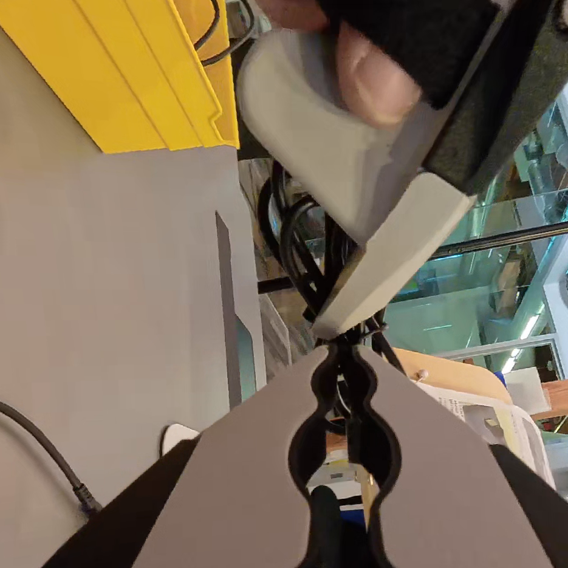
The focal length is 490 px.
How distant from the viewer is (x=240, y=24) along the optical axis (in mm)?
2969

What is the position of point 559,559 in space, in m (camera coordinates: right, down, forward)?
(0.041, 0.040, 0.060)

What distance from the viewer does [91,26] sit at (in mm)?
336

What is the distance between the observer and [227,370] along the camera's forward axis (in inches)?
23.18

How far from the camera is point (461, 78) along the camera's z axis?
0.382 feet

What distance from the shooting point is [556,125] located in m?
4.448

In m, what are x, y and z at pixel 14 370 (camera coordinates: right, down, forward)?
(-0.132, 0.049, 0.261)

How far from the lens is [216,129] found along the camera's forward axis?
0.394 metres

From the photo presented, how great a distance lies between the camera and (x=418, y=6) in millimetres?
106

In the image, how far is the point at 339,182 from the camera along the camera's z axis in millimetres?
125

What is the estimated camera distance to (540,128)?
4742 millimetres
